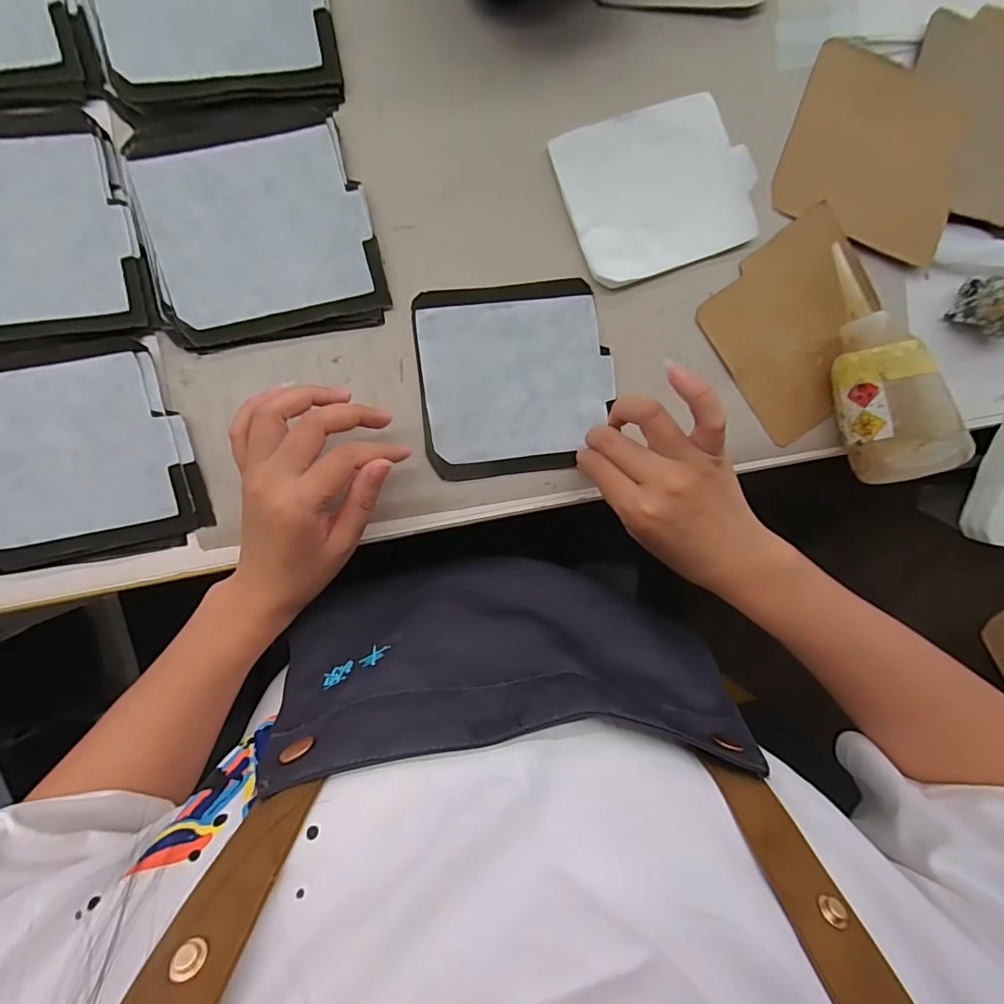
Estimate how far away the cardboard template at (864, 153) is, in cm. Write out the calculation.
Endpoints: (913, 71), (850, 239)
Actual span ~ 13.5 cm
Span in the image = sqrt((913 - 850)**2 + (239 - 71)**2) = 179 px
Focal length ~ 490 px
Distance from the camera = focal length * actual span / span in the image = 490 * 13.5 / 179 = 37.0 cm
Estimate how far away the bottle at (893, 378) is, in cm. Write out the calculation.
Endpoints: (834, 242), (945, 472)
Actual span ~ 18.2 cm
Span in the image = sqrt((945 - 834)**2 + (472 - 242)**2) = 255 px
Distance from the camera = focal length * actual span / span in the image = 490 * 18.2 / 255 = 35.0 cm
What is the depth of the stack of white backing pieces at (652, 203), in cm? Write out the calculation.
Endpoints: (569, 220), (752, 159)
Actual span ~ 13.5 cm
Span in the image = sqrt((752 - 569)**2 + (220 - 159)**2) = 193 px
Distance from the camera = focal length * actual span / span in the image = 490 * 13.5 / 193 = 34.3 cm
